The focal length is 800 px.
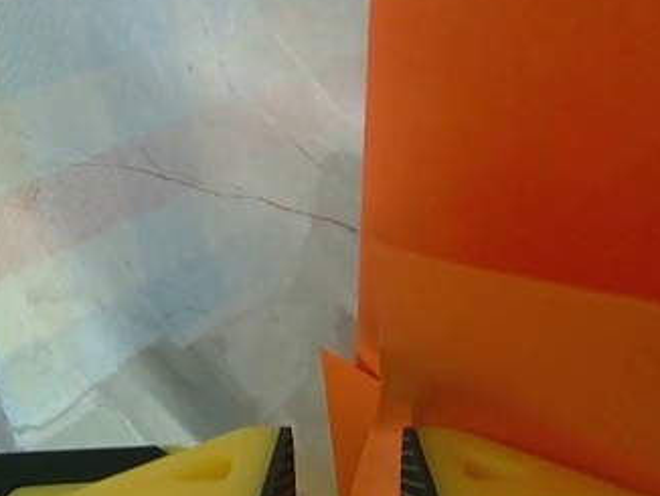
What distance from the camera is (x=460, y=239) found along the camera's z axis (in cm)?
8.0

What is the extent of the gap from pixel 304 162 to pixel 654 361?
51 mm

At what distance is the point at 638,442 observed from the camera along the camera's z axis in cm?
7.3

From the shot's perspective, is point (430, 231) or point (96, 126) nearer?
point (430, 231)

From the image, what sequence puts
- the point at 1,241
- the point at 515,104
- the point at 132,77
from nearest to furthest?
1. the point at 515,104
2. the point at 132,77
3. the point at 1,241

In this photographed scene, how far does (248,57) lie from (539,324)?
0.168 ft

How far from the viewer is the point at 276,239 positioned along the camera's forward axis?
118mm

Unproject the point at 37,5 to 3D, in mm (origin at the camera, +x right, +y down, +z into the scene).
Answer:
(-56, -47, 148)

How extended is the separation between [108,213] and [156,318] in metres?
0.025

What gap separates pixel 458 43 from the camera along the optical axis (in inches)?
2.72

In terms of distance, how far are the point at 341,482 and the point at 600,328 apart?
0.066m

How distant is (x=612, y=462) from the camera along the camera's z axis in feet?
0.250

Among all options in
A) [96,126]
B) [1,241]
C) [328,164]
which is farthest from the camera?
[1,241]

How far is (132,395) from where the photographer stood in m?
0.212

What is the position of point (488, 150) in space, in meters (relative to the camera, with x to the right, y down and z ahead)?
(0.015, -0.009, 0.072)

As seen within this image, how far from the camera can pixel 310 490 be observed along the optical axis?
5.86 inches

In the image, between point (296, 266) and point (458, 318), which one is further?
point (296, 266)

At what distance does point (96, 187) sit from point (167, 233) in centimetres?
2.8

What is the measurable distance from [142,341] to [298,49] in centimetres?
11.1

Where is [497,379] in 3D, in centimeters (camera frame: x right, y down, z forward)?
(1.7, 1.3, 8.3)

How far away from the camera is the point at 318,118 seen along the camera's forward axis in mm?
96

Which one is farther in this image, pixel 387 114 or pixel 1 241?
pixel 1 241

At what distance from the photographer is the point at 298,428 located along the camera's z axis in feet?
0.463
